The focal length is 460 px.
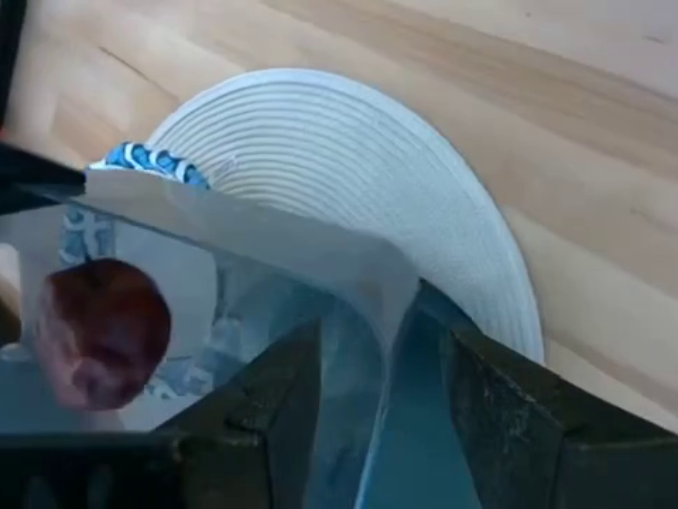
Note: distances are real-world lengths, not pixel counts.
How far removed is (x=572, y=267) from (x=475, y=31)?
13.5 cm

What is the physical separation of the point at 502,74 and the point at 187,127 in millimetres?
230

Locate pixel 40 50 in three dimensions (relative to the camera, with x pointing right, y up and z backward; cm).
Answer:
(-29.2, 19.9, -44.5)

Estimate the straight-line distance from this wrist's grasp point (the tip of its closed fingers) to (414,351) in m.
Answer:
0.161

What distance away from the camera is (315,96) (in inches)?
11.62

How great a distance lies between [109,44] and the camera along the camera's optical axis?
15.47 inches

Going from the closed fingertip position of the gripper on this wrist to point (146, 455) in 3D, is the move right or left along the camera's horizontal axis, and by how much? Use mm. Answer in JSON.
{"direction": "left", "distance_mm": 25}

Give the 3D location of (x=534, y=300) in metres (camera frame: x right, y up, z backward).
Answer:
(0.102, -0.024, -0.238)

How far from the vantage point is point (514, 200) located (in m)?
0.241

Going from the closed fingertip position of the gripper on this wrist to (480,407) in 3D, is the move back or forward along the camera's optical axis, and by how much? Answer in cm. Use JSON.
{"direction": "back", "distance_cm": 2.7}

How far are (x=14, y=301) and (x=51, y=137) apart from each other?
18.5cm

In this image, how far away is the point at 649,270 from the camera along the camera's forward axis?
8.43 inches

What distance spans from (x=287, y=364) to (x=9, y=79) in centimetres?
54.7

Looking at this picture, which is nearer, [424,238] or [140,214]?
[140,214]

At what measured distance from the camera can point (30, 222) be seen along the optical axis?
0.677 feet

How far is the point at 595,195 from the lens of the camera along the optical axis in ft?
0.731

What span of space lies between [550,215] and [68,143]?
421 millimetres

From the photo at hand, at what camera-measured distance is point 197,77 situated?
0.345 metres

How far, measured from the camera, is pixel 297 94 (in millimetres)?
302

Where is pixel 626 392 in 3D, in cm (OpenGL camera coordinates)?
(14.1, -6.8, -22.2)

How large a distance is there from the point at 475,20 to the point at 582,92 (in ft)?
0.226

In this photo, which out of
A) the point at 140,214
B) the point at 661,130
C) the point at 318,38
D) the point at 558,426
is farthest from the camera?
the point at 318,38

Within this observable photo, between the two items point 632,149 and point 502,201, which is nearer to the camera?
point 632,149

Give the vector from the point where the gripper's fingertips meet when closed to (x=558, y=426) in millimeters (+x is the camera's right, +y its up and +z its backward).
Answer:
(18, -2, 50)

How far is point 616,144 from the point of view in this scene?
217mm

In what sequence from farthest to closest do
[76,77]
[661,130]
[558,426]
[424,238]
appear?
[76,77]
[424,238]
[661,130]
[558,426]

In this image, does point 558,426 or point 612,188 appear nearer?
point 558,426
